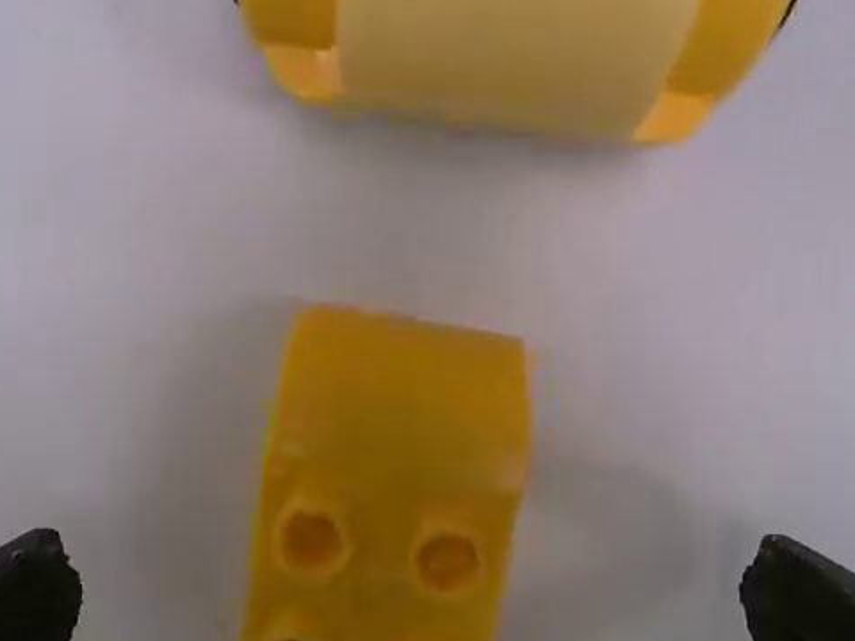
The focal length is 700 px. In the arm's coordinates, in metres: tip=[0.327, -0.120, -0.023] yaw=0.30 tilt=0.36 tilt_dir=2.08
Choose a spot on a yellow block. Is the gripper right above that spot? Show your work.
Yellow block: pixel (385, 456)
Where the gripper would land: (407, 572)
Error right in the picture ≈ -0.001 m
Error up in the picture ≈ 0.019 m
Picture right, in the arm's axes = (cos(yaw), sin(yaw)) = (cos(0.30), sin(0.30)) = (0.955, 0.296)
Picture up, in the arm's axes = (-sin(yaw), cos(yaw)) = (-0.296, 0.955)
Move = error right × picture right + error up × picture up = -0.001 × (0.955, 0.296) + 0.019 × (-0.296, 0.955) = (-0.007, 0.018) m
New position = tip + move = (0.327, -0.120) + (-0.007, 0.018) = (0.320, -0.102) m
Length of the move = √((-0.007)² + 0.018²) = 0.019 m
Lined up (within 0.02 m)? 0.019 < 0.02, so yes
